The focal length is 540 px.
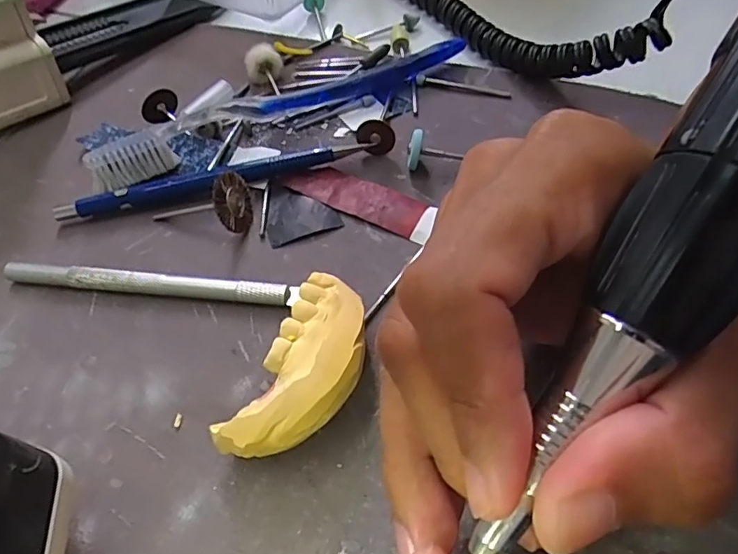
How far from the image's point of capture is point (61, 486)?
0.486 ft

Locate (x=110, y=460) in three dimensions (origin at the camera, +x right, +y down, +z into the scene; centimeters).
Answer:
(-8.4, 6.0, 17.6)

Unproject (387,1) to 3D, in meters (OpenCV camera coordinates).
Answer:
(0.012, -0.170, 0.334)

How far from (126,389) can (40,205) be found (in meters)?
0.111

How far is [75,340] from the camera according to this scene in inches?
8.02

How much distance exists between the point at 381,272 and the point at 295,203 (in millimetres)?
53

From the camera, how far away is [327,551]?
15.7 centimetres

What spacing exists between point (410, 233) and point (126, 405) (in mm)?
123

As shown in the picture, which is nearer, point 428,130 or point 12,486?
point 12,486

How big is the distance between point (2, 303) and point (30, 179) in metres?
0.072

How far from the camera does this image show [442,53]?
273 mm

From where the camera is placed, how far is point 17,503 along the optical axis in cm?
12.9

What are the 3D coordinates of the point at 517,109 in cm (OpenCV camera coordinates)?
(7.1, -8.0, 25.9)

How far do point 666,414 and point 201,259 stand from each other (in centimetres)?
17.9

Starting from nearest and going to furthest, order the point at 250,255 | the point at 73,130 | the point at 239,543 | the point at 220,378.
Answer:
the point at 239,543 < the point at 220,378 < the point at 250,255 < the point at 73,130

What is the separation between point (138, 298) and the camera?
8.32 inches

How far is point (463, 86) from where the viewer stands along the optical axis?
0.272 meters

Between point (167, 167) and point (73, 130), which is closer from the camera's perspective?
point (167, 167)

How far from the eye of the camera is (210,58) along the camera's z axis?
0.299 meters

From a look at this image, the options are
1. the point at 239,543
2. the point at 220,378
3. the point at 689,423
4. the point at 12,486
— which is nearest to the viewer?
the point at 689,423

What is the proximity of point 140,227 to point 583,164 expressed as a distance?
191 millimetres

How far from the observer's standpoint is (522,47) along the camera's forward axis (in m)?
0.266
